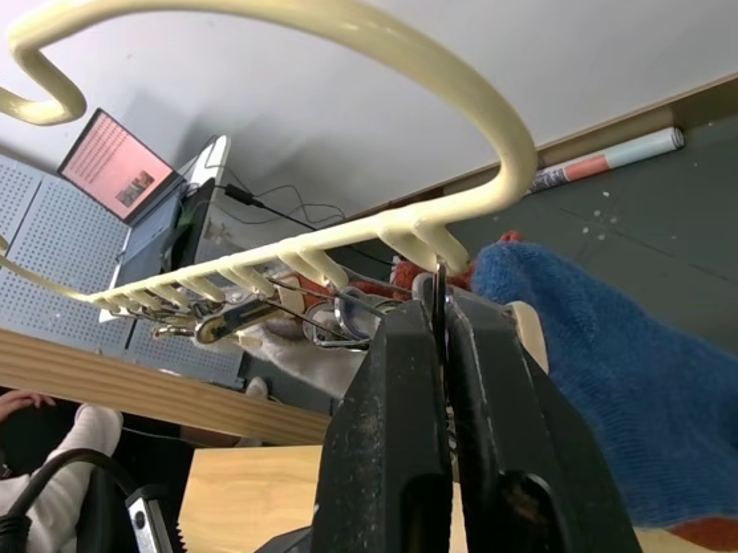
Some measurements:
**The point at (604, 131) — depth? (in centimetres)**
Around 111.2 cm.

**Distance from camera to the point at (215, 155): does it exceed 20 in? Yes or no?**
Yes.

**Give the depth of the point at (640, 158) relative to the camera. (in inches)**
Around 43.3 in.

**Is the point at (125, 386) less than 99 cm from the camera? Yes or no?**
Yes.

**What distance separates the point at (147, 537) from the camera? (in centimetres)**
Around 17.7 cm.

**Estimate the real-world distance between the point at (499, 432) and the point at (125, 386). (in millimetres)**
Around 539 mm.

